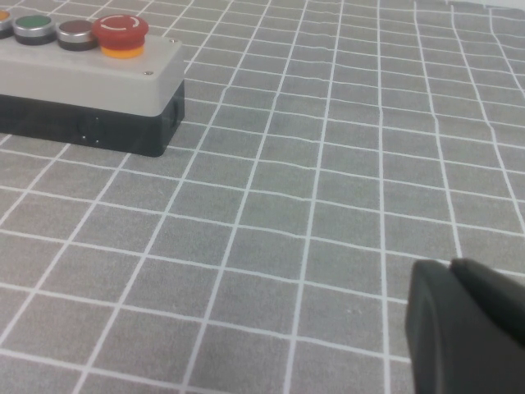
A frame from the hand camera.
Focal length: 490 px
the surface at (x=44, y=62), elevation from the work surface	6.5 centimeters
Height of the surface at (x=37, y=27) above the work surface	7.9 centimeters
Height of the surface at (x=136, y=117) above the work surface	3.3 centimeters
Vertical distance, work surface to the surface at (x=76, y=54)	6.8 centimeters
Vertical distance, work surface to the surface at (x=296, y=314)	0.0 centimeters
